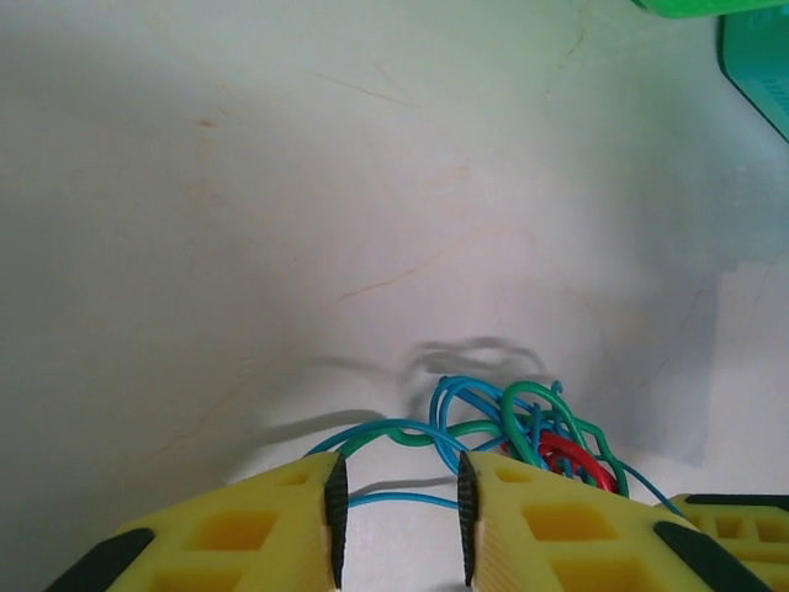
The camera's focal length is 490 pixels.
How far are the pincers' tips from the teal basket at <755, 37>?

285mm

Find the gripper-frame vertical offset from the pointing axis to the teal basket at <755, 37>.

up by 84mm

